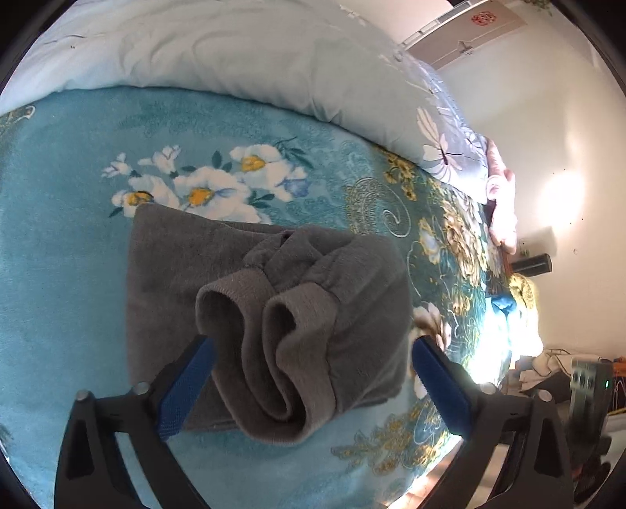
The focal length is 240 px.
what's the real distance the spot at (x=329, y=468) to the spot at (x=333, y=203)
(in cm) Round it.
They're about 34 cm apart.
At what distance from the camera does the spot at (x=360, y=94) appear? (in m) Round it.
Somewhere near 0.31 m.
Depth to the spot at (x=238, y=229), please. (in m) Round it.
I'd estimate 0.20 m.
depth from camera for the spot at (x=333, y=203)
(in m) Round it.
Around 0.30 m.
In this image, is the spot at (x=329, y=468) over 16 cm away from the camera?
yes
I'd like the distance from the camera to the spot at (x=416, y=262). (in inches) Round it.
It's about 15 in away.
